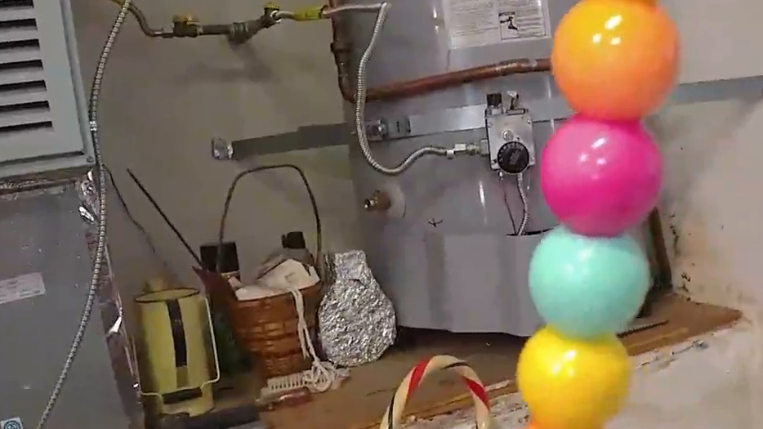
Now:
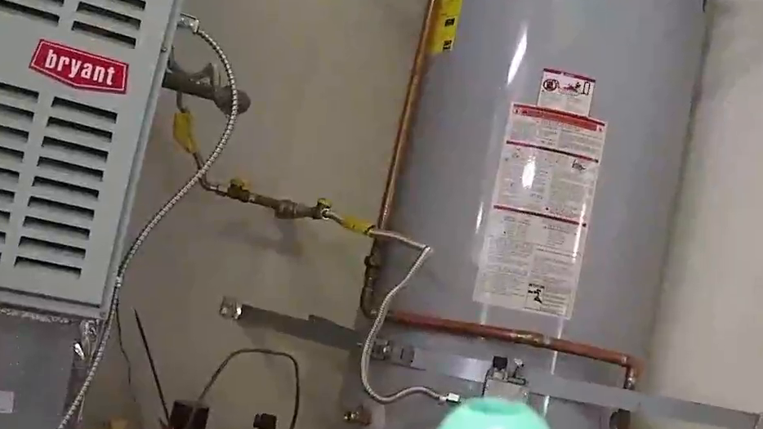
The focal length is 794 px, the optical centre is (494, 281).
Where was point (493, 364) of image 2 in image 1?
[489, 104]
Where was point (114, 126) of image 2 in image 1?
out of view
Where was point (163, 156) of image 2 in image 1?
[93, 8]
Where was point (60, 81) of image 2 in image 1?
out of view
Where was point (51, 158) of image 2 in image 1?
out of view
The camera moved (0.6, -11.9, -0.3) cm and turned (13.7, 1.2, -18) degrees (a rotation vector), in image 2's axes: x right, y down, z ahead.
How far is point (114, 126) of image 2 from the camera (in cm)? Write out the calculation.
Match in image 1: out of view, so can't triangulate
Depth ≈ 97.1 cm
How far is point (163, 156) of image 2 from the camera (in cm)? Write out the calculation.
Match in image 1: (93, 8)
Lens distortion: too large to triangulate
Depth ≈ 165.3 cm
